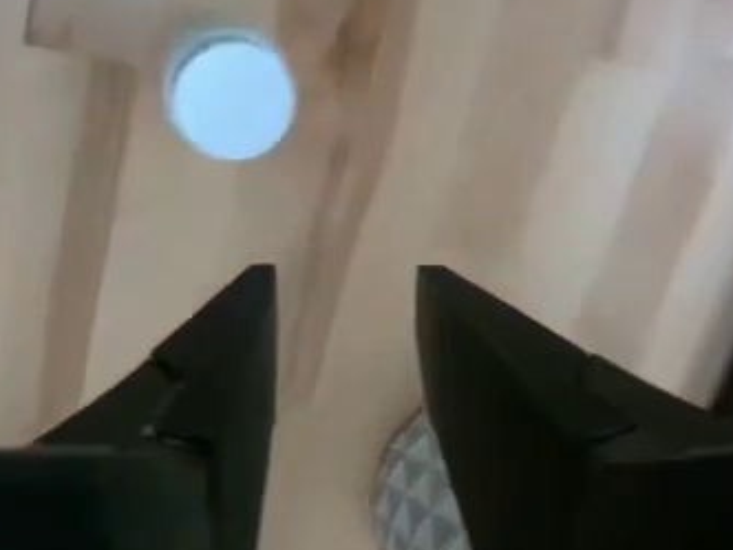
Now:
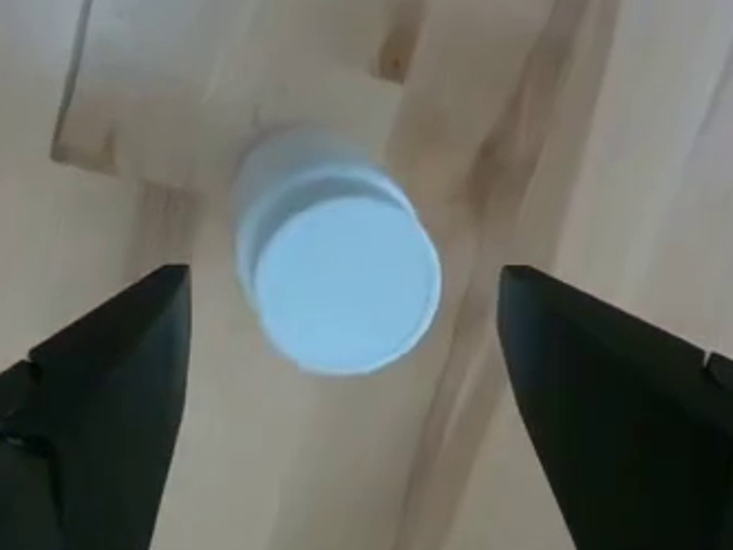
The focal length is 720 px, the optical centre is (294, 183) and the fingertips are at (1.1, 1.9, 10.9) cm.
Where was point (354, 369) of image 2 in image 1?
[247, 155]
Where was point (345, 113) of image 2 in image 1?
[238, 4]
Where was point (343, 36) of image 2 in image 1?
out of view
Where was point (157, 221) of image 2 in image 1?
[106, 88]
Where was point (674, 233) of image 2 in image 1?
[483, 92]
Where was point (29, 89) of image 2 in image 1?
out of view
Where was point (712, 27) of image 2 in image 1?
out of view
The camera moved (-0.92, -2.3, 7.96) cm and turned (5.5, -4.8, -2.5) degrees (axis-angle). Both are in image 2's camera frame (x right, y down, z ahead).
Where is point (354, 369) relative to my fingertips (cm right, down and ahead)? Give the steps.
Same point in image 1: (247, 155)
Lens distortion: small
Without the rotation = (247, 155) rotated by (-5.5, 4.8, 2.5) degrees = (307, 223)
Disparity in y = 223 - 369 = -146 px
Pixels from centre = 223 - 183 = 40 px
Depth = (focal length × move down - pixels from centre × move ahead) / disparity = (720 × (-2.3) - 40 × 7.96) / (-146) = (-1656 - 318.4) / (-146) = -1974.4 / (-146) = 13.5 cm
Right of the camera = (x - centre x) × depth / focal length = (354 - 294) × 13.5 / 720 = 1.1 cm
Down from the camera = (y - centre y) × depth / focal length = (369 - 183) × 13.5 / 720 = 3.5 cm
Offset = (right, down, depth) - fingertips = (1.1, 3.5, 13.5) - (1.1, 1.9, 10.9) = (0.0, 1.6, 2.6) cm
Is that point where the fingertips would close? no
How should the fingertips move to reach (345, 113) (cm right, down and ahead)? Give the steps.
Same point in image 1: (238, 4)
Lens distortion: small
Without the rotation = (238, 4) rotated by (-5.5, 4.8, 2.5) degrees = (305, 75)
Disparity in x = 305 - 345 = -40 px
Pixels from centre = 305 - 294 = 11 px
Depth = (focal length × move right - pixels from centre × move ahead) / disparity = (720 × (-0.92) - 11 × 7.96) / (-40) = (-662.4 - 87.56) / (-40) = -749.96 / (-40) = 18.7 cm
Right of the camera = (x - centre x) × depth / focal length = (345 - 294) × 18.7 / 720 = 1.3 cm
Down from the camera = (y - centre y) × depth / focal length = (113 - 183) × 18.7 / 720 = -1.8 cm
Offset = (right, down, depth) - fingertips = (1.3, -1.8, 18.7) - (1.1, 1.9, 10.9) = (0.2, -3.7, 7.8) cm
Is that point where the fingertips would close? no
